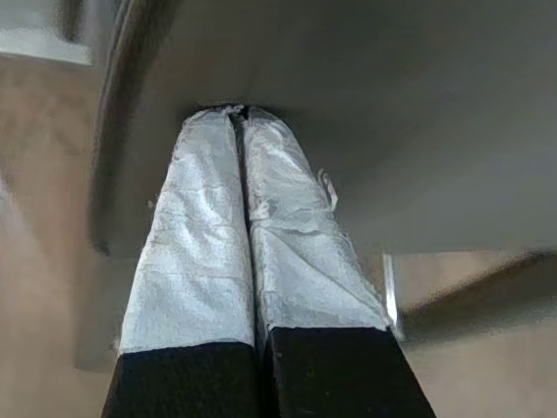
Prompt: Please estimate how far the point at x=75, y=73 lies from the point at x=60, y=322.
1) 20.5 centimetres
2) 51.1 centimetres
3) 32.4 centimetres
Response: 3

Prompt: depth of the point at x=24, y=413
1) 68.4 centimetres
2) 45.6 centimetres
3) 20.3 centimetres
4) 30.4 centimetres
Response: 1

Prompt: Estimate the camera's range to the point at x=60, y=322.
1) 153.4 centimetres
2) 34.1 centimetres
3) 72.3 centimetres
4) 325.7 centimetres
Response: 3

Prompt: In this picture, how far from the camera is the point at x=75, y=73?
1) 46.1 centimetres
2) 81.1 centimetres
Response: 2

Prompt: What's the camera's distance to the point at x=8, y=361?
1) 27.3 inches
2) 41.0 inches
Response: 1

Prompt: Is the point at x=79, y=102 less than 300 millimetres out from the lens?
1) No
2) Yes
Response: 1

